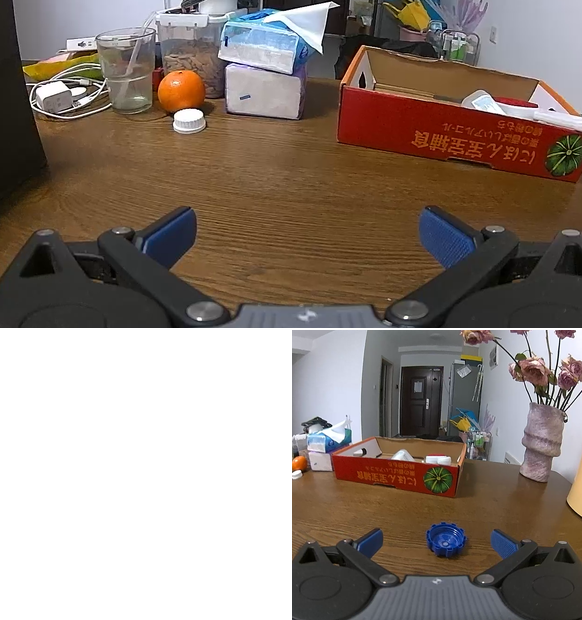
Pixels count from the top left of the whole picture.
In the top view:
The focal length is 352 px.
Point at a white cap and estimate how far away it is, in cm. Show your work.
Position in the image: (189, 120)
Edges: (172, 121), (205, 121)
Size in the image = 205 - 172 = 33 px
True size ≈ 4.0 cm
Distance from the camera = focal length * true size / size in the image = 352 * 4.0 / 33 = 42.7 cm
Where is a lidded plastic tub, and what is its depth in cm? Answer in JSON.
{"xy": [191, 54], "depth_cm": 48.3}
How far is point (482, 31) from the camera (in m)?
1.884
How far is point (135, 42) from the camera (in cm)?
40.3
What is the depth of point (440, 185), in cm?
34.4
